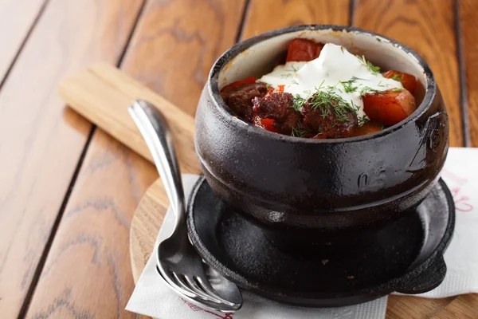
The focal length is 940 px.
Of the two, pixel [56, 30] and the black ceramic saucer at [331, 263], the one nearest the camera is the black ceramic saucer at [331, 263].
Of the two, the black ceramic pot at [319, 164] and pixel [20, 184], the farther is pixel [20, 184].
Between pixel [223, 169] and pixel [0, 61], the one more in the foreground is pixel [223, 169].
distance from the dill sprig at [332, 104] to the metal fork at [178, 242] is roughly 5 inches
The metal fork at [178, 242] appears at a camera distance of 21 inches.
